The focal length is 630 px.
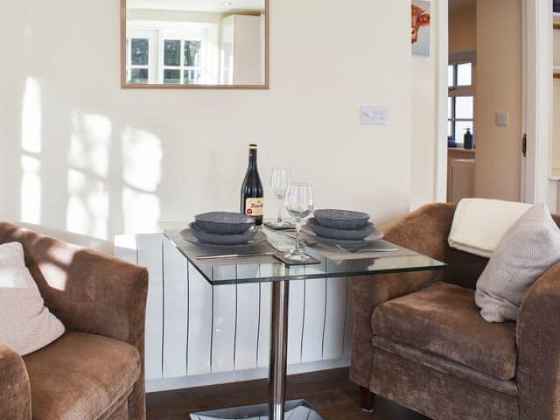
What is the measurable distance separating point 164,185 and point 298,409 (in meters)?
1.05

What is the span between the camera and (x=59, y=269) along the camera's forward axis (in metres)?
2.07

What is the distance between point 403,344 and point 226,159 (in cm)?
105

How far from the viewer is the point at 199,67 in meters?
2.55

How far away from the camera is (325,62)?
9.09 feet

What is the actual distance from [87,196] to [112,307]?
2.32 feet

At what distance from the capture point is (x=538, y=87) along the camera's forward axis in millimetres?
3889

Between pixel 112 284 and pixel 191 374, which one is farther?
pixel 191 374

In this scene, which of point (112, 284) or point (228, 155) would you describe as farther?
point (228, 155)

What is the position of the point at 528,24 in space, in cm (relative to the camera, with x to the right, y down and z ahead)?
(155, -116, 390)

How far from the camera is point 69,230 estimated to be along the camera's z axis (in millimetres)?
2490

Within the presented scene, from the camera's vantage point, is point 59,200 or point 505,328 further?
point 59,200

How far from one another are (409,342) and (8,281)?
1.36 metres

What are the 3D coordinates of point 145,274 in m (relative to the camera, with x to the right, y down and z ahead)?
(-0.42, 0.20, 1.94)

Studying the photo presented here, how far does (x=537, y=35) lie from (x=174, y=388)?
117 inches

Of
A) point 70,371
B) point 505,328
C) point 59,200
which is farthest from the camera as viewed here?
point 59,200

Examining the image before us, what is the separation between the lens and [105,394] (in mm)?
1702

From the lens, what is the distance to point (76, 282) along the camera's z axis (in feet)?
6.62

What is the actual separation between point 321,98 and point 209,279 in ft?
4.58

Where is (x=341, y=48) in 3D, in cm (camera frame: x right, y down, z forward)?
(27, -72, 279)

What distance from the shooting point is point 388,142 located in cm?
291

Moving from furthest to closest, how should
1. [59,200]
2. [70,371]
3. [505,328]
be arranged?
[59,200] → [505,328] → [70,371]

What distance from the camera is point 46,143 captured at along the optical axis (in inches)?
95.6
